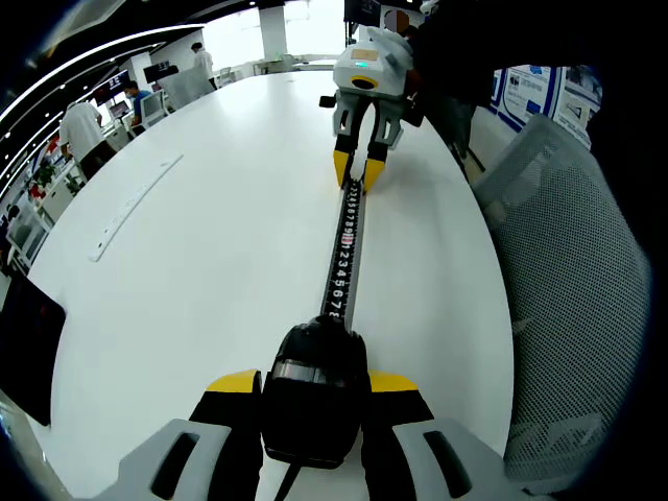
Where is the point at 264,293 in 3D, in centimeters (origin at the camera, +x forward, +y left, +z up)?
(19.9, 5.1, -2.8)

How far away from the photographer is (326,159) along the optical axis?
0.328 meters

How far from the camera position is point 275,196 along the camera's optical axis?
276 millimetres

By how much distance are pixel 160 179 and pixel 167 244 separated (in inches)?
8.50

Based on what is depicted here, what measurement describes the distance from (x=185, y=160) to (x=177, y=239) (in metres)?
0.249

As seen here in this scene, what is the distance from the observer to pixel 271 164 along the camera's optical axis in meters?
0.324

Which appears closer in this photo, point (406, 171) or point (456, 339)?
point (456, 339)

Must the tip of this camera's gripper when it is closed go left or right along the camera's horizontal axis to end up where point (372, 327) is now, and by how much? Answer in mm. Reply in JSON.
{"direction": "right", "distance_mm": 40}

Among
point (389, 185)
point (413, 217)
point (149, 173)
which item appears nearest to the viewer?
point (413, 217)

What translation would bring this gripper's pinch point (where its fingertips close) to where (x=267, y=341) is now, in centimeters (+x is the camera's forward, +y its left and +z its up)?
(5.8, 4.8, -0.7)

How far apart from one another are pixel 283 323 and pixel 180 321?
0.349ft

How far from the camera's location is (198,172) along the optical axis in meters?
0.329

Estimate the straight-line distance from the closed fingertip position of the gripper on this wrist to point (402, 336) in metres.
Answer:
0.088

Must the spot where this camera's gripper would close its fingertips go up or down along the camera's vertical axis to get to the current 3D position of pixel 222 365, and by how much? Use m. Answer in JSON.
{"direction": "down", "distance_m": 0.028}

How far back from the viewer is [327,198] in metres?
0.270

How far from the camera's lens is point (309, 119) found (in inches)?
17.50

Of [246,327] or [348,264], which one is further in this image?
[348,264]

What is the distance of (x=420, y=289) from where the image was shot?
0.197 metres

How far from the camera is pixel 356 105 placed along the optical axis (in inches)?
8.69

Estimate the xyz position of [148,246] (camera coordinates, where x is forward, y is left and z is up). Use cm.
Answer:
(23.7, 23.5, 2.2)

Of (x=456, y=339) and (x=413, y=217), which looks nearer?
(x=456, y=339)

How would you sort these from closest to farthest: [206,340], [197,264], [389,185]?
[206,340] → [197,264] → [389,185]

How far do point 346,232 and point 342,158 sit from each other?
0.100 metres

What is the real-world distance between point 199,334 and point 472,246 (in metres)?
0.313

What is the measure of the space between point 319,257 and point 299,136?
0.973 feet

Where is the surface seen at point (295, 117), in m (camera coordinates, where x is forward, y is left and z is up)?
(0.457, 0.060, 0.357)

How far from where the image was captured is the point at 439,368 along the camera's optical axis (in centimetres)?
15.5
